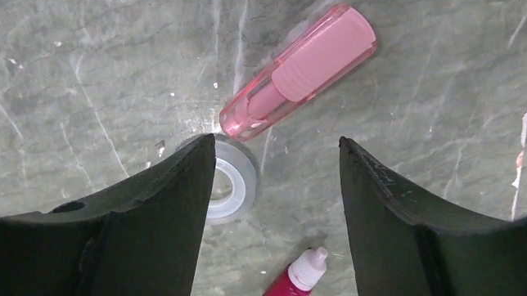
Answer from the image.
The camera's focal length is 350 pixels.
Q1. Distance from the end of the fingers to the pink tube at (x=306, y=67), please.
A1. 3.7 centimetres

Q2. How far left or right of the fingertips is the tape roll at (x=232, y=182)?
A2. 2.5 centimetres left

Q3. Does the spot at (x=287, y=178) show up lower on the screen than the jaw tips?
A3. yes

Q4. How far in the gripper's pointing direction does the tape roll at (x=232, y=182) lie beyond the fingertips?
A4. 0.5 centimetres

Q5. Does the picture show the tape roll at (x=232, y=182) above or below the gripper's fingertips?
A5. below

